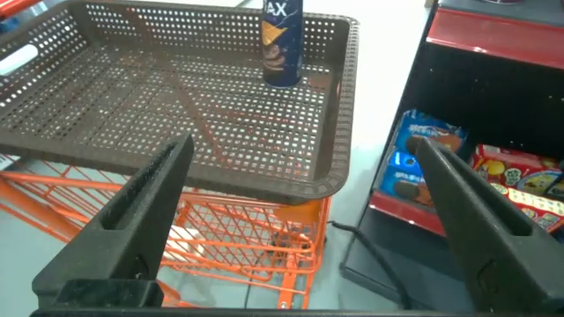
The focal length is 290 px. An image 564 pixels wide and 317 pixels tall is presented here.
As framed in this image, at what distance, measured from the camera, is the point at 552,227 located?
1.762ft

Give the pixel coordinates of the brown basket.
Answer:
(339, 167)

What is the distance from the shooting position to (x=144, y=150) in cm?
40.4

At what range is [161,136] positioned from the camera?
0.422 metres

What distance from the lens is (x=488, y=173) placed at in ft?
2.026
